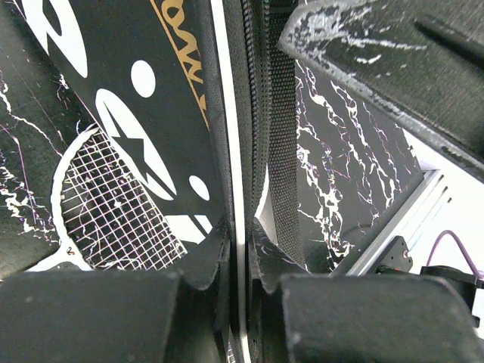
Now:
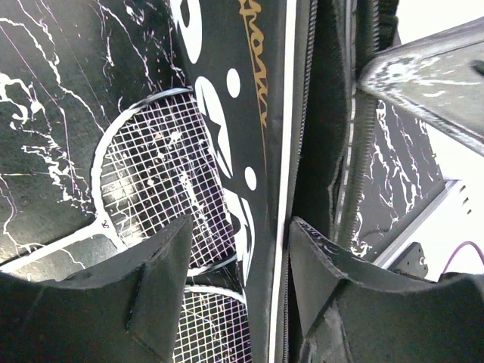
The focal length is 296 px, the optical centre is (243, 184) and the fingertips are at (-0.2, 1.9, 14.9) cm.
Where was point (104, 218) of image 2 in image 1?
[69, 245]
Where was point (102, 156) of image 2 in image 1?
[61, 182]
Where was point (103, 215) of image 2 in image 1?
[68, 242]
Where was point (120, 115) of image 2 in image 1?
[77, 138]
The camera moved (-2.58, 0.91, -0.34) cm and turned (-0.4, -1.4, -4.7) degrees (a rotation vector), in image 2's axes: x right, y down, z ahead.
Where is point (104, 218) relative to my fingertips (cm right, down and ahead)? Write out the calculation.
Same point in image 1: (69, 245)
Lens distortion: small
With the camera's turn undone = (69, 245) rotated by (0.4, 1.4, 4.7) degrees = (75, 228)
Parallax in x = 75 - 104 = -29 px
Pixels from centre = 75 - 243 = -168 px
Depth = (focal length · move right - pixels from centre · move ahead) / parallax = (296 · (-2.58) - (-168) · (-0.34)) / (-29) = (-763.68 - 57.12) / (-29) = -820.8 / (-29) = 28.3 cm
Right of the camera = (x - centre x) · depth / focal length = (104 - 243) · 28.3 / 296 = -13.3 cm
Down from the camera = (y - centre y) · depth / focal length = (218 - 184) · 28.3 / 296 = 3.3 cm
From the fingertips = (right, down, depth) - fingertips = (-13.3, 3.3, 28.3) - (-0.2, 1.9, 14.9) = (-13.1, 1.4, 13.4) cm
Would the fingertips close on that exact spot? no
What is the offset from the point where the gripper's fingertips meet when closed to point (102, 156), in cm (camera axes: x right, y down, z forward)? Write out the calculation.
Same point in image 1: (61, 182)
Lens distortion: small
With the camera's turn undone = (61, 182) rotated by (0.4, 1.4, 4.7) degrees = (72, 166)
Parallax in x = 72 - 102 = -30 px
Pixels from centre = 72 - 243 = -171 px
Depth = (focal length · move right - pixels from centre · move ahead) / parallax = (296 · (-2.58) - (-171) · (-0.34)) / (-30) = (-763.68 - 58.14) / (-30) = -821.82 / (-30) = 27.4 cm
Right of the camera = (x - centre x) · depth / focal length = (102 - 243) · 27.4 / 296 = -13.1 cm
Down from the camera = (y - centre y) · depth / focal length = (156 - 184) · 27.4 / 296 = -2.6 cm
From the fingertips = (right, down, depth) - fingertips = (-13.1, -2.6, 27.4) - (-0.2, 1.9, 14.9) = (-12.9, -4.5, 12.5) cm
Would the fingertips close on that exact spot? no
